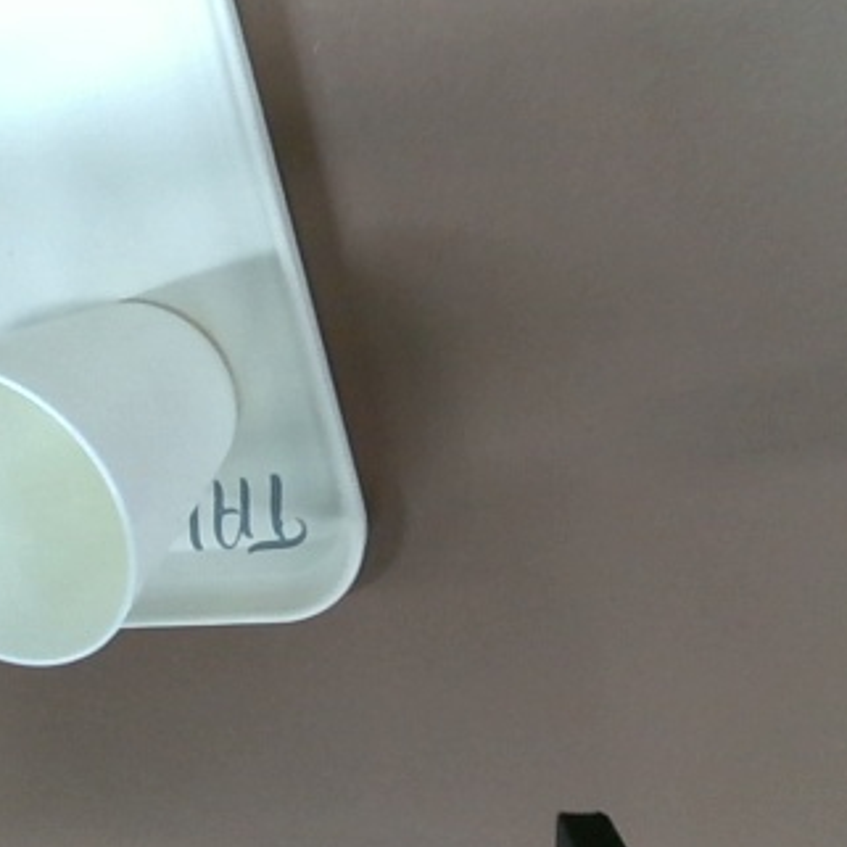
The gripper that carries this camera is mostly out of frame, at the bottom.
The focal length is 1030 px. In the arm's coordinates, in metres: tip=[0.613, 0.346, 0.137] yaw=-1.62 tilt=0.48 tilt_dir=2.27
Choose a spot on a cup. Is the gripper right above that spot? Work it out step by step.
Cup: at (3, 550)
Going straight down, the gripper lands at: (456, 475)
Offset right in the picture ≈ -0.107 m
Offset up in the picture ≈ -0.011 m
Picture right, in the arm's axes = (cos(yaw), sin(yaw)) = (cos(-1.62), sin(-1.62)) = (-0.049, -0.999)
Picture up, in the arm's axes = (-sin(yaw), cos(yaw)) = (0.999, -0.049)
Move = offset right × picture right + offset up × picture up = -0.107 × (-0.049, -0.999) + (-0.011) × (0.999, -0.049) = (-0.006, 0.107) m
Goal = tip + move = (0.613, 0.346) + (-0.006, 0.107) = (0.607, 0.453) m
Distance to move = √((-0.006)² + 0.107²) = 0.107 m
Lined up (within 0.02 m)? 0.107 ≥ 0.02, so no
